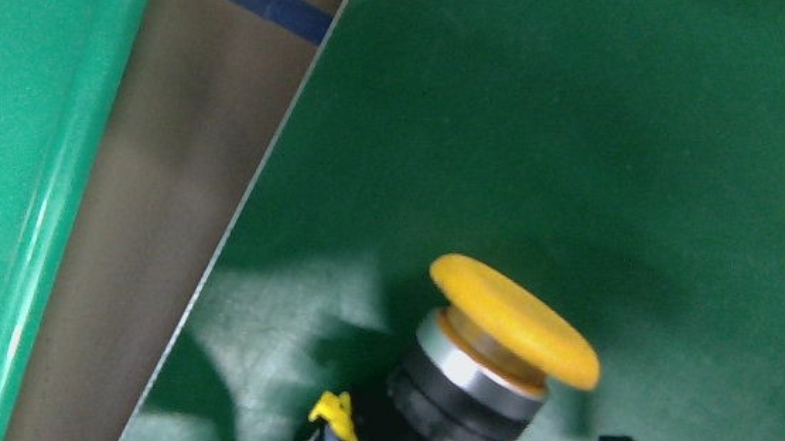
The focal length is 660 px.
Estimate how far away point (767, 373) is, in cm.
15.2
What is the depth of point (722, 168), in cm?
14.4
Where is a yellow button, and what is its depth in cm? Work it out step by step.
Pixel: (494, 301)
Edge pixels: (435, 262), (597, 379)
Apparent span = √((597 − 435)² + (379 − 262)²) = 200 px
True span ≈ 4.0 cm
Distance = focal length × true span ÷ apparent span = 660 × 4.0 ÷ 200 = 13.2 cm
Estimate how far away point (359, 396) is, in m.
0.149
